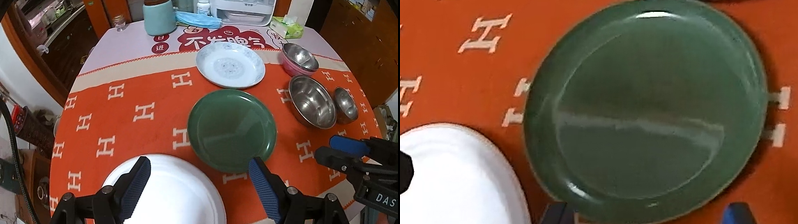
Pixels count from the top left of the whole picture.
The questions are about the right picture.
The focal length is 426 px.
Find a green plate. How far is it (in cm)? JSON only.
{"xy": [647, 111], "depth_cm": 30.6}
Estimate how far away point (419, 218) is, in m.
0.32
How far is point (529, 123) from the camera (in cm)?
31.2
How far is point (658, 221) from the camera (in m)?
0.26
